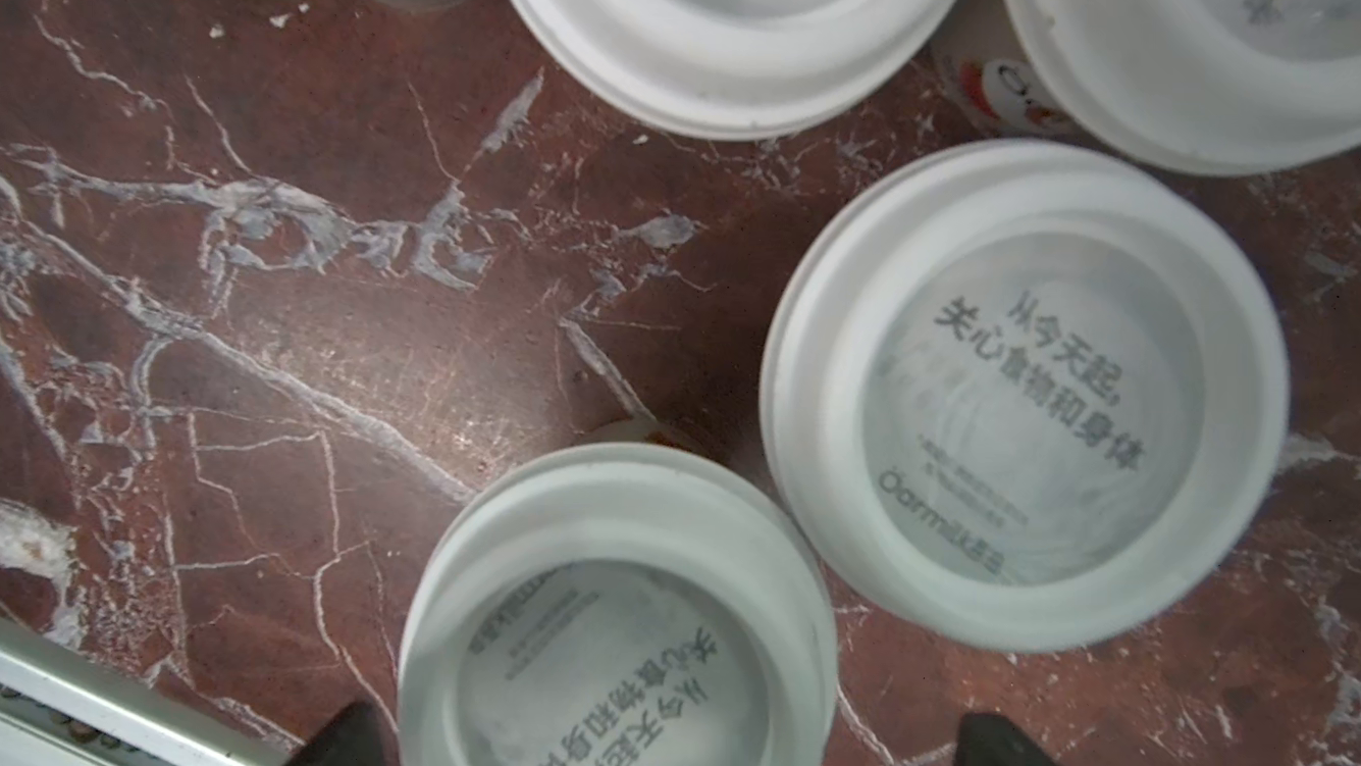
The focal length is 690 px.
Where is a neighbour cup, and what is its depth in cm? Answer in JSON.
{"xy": [1024, 390], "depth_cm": 10.4}
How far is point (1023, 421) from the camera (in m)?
0.105
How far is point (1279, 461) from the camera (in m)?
0.176
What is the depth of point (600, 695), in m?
0.116
